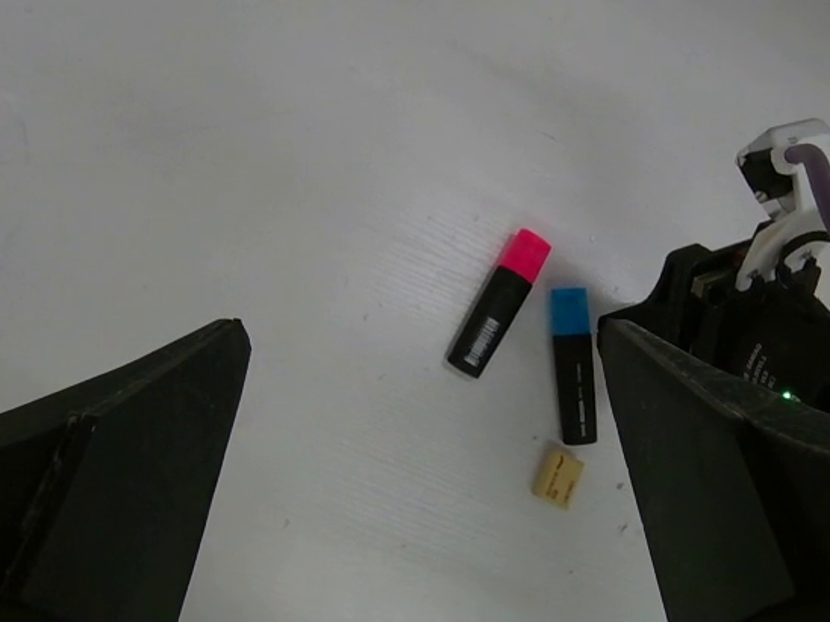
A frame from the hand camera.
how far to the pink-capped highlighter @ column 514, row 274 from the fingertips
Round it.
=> Around 25 cm
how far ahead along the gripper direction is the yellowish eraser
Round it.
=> Around 5 cm
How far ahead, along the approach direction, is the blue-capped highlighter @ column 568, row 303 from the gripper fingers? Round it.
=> Around 15 cm
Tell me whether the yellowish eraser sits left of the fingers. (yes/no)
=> No
